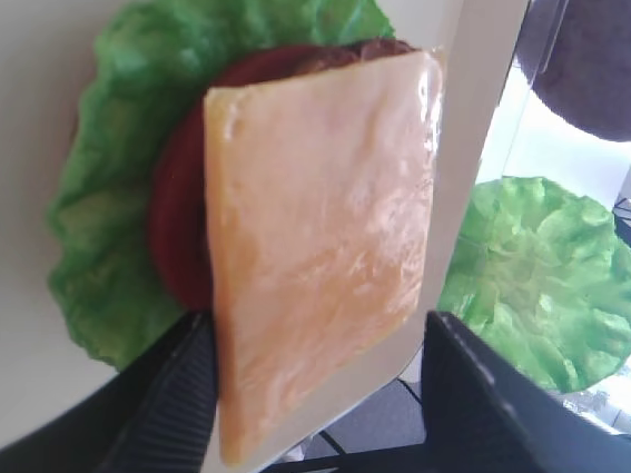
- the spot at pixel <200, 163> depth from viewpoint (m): 0.116
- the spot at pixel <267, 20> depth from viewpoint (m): 0.128
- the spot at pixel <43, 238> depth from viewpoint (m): 0.134
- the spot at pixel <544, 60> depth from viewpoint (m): 0.238
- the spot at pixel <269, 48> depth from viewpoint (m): 0.130
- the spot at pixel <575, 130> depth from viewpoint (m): 0.427
